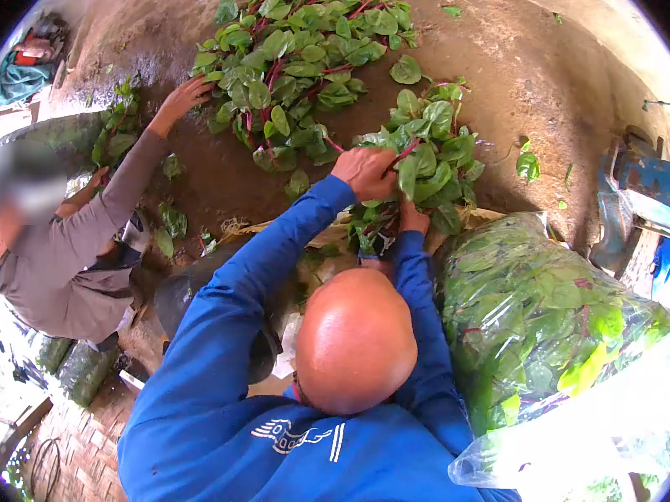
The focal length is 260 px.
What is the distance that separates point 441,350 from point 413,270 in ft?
0.47

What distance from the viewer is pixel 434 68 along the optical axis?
0.44m

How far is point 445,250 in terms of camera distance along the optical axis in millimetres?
543

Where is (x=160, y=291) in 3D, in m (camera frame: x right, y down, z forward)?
(-0.659, 0.146, 0.802)

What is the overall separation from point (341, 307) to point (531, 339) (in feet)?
0.72

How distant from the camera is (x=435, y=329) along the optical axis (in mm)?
356

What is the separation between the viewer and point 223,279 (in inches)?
12.13

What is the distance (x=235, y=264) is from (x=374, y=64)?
511 millimetres

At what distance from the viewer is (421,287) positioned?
40.3 cm

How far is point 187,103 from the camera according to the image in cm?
49.3

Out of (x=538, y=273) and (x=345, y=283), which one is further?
(x=538, y=273)

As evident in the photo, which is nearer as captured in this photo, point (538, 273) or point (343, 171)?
point (538, 273)

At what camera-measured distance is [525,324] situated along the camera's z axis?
0.23m

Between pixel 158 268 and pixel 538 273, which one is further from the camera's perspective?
pixel 158 268

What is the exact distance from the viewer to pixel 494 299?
0.31 metres

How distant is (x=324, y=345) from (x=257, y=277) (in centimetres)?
18.7

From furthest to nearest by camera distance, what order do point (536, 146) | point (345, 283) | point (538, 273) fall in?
point (536, 146) → point (538, 273) → point (345, 283)

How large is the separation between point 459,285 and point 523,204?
341 millimetres

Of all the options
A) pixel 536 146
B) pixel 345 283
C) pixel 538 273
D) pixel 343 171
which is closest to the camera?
pixel 345 283

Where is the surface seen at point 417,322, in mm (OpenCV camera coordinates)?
(128, 108, 370)

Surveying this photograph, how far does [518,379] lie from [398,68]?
60.0cm

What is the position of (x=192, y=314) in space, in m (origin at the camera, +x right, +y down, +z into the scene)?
(-0.171, 0.074, 0.267)

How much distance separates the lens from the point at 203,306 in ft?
0.90
